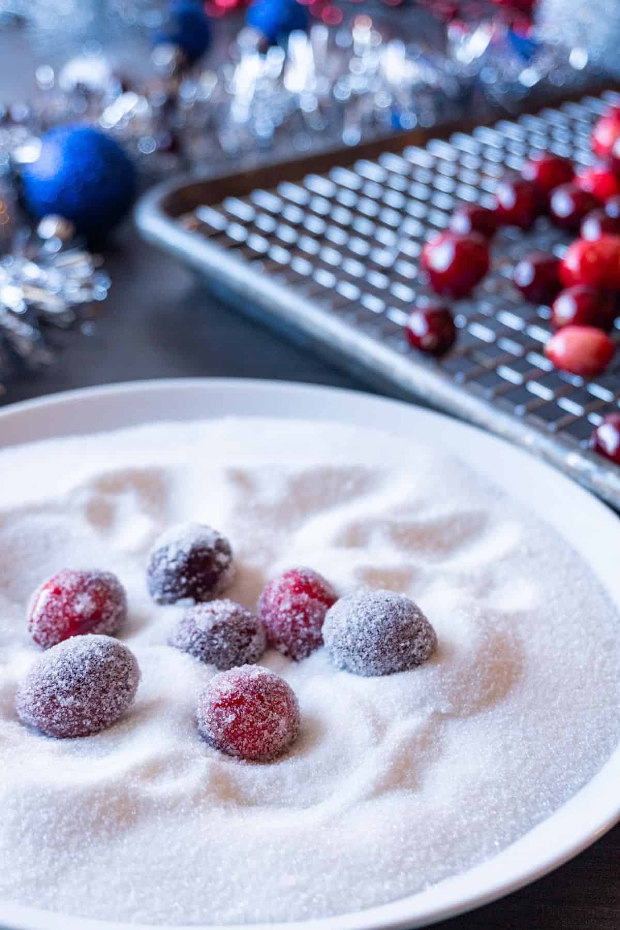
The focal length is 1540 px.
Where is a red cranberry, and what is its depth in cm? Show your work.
Pixel: (78, 686)
Edge pixels: (19, 716), (136, 660)
Span in the image = sqrt((136 - 19)^2 + (716 - 660)^2) = 130 px
True span: about 2.0 cm
Depth = focal length * true span / span in the image = 1540 * 2.0 / 130 = 23.7 cm
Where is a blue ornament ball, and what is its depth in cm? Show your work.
Pixel: (80, 180)
Edge pixels: (32, 162), (133, 200)
Span in the image = sqrt((133 - 32)^2 + (200 - 162)^2) = 108 px
True span: about 3.0 cm
Depth = focal length * true span / span in the image = 1540 * 3.0 / 108 = 42.8 cm
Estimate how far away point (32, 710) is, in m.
0.242
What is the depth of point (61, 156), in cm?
41.7
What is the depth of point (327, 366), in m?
0.380
